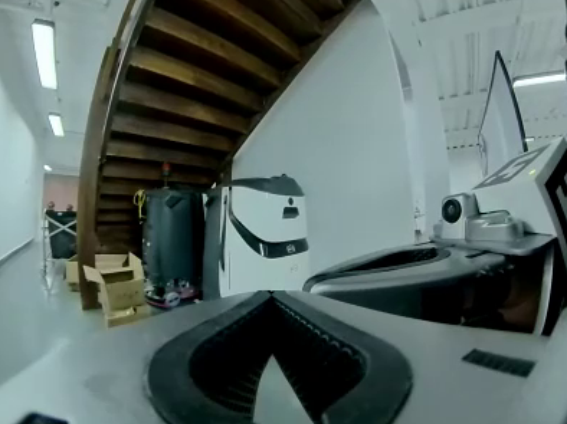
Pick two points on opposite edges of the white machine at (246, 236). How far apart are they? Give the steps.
True size ≈ 68.1 cm
Edge pixels: (206, 240), (305, 232)
Size in the image = sqrt((305 - 206)^2 + (240 - 232)^2) = 99 px
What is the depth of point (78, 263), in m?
1.321
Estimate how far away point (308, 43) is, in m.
1.596
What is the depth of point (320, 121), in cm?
160.5
